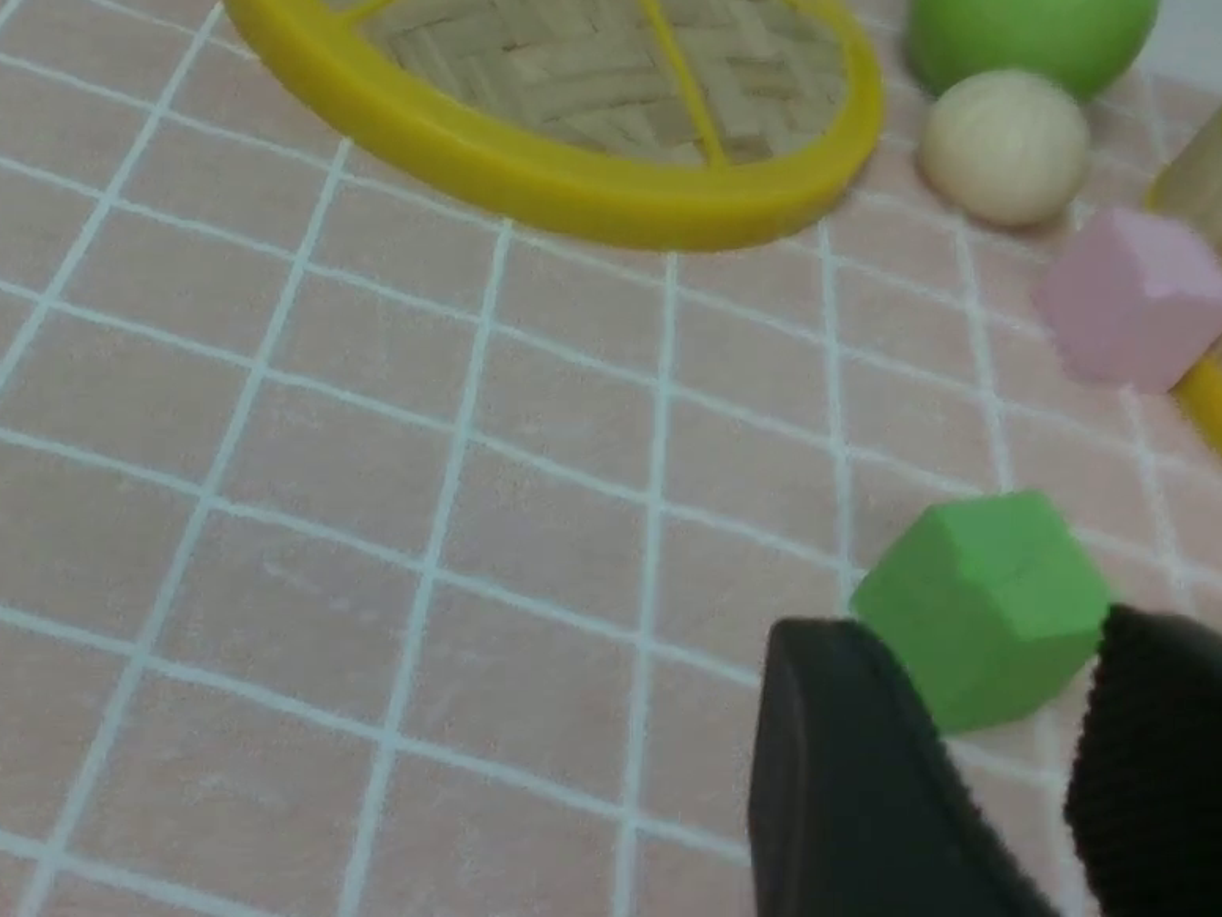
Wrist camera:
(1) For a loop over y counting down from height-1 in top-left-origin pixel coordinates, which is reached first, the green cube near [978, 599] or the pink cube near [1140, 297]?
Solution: the green cube
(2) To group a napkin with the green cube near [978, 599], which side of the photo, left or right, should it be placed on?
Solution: right
